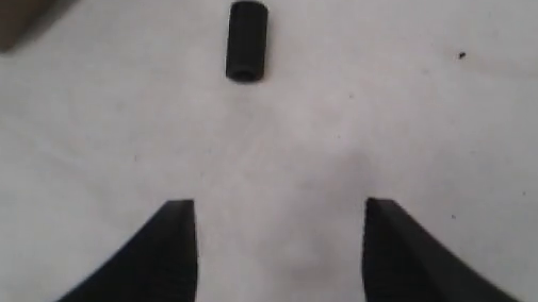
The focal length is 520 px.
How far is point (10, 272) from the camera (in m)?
0.215
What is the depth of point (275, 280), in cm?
21.7
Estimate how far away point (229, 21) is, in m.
0.245
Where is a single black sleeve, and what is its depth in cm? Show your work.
Location: (247, 42)
Opposite edges: (244, 83), (250, 0)
Size in pixels = √((250 - 244)² + (83 - 0)²) = 83 px
Actual size ≈ 3.9 cm
Depth = focal length × actual size / size in pixels = 520 × 3.9 / 83 = 24.4 cm
